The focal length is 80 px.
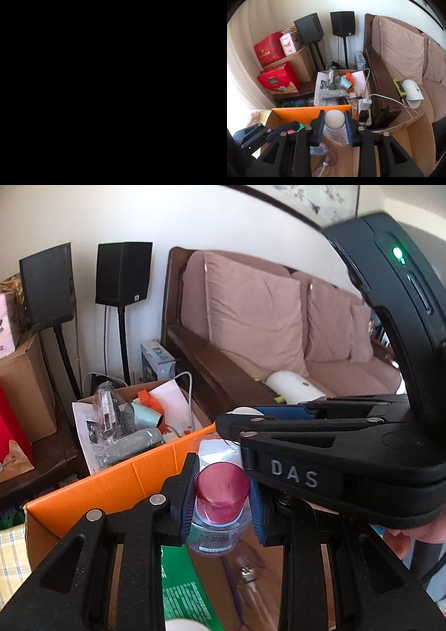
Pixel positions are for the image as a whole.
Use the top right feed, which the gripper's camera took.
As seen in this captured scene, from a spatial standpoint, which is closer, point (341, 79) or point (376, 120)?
point (376, 120)

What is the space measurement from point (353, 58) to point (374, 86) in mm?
579

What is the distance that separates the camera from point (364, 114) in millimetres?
365

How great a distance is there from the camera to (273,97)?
0.63m

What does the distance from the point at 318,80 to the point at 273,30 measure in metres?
0.76

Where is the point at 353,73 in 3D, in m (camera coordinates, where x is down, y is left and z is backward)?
(-0.126, -0.145, -0.617)

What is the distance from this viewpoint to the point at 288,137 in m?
0.06

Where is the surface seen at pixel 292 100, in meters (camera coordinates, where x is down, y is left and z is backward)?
(0.097, 0.383, -0.709)

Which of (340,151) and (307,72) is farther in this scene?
(307,72)

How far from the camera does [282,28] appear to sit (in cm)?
57.8

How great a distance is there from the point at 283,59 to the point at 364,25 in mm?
788

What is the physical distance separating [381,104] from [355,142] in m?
0.30

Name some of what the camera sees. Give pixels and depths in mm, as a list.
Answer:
- white round cap (334, 118): 118 mm

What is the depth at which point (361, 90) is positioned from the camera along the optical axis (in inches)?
22.88

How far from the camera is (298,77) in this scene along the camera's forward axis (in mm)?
629

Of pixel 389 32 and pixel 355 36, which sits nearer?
pixel 389 32

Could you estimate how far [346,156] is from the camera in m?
0.18

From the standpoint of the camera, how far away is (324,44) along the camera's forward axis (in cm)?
75.9
